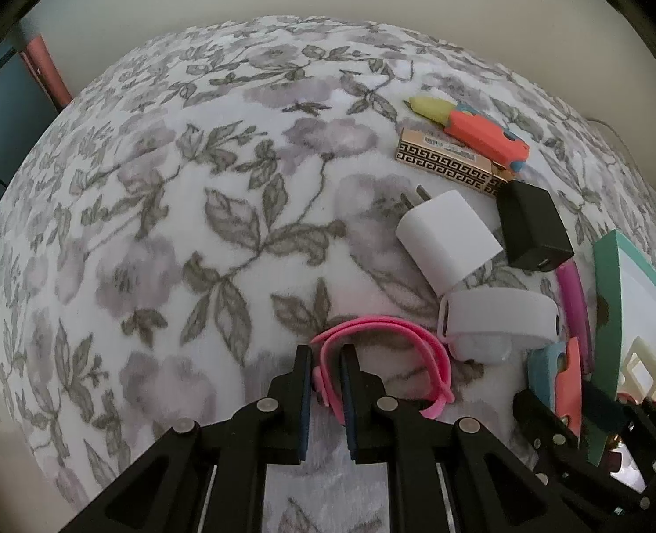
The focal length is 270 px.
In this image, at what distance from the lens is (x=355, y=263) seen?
0.141 m

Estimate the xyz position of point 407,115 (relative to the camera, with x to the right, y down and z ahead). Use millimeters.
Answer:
(64, -123, 188)

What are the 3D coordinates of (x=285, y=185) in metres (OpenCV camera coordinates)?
(-0.026, -0.050, 0.160)

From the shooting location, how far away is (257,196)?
6.17 inches

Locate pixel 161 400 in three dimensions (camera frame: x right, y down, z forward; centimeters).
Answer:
(-8.9, 7.0, 11.1)

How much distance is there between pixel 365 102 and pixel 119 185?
215mm

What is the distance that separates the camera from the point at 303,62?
0.227 metres

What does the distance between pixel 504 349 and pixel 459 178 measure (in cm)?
11.1

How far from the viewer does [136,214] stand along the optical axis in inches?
6.11

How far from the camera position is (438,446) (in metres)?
0.059

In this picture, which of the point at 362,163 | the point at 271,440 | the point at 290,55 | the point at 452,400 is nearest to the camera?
the point at 271,440

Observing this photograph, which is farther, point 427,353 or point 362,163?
point 362,163

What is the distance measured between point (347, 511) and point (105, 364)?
0.163 meters

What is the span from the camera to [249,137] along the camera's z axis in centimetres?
17.7

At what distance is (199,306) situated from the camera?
5.17 inches

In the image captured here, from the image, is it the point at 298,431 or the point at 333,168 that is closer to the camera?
the point at 298,431

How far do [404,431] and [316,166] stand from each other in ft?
0.502

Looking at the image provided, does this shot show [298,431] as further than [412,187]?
No

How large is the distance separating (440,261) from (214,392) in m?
0.126

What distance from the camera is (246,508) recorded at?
0.122ft

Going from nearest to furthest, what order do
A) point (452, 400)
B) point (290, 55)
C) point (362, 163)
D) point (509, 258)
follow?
point (452, 400) → point (509, 258) → point (362, 163) → point (290, 55)

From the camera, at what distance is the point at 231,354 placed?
4.81 inches

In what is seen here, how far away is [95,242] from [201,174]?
100 mm
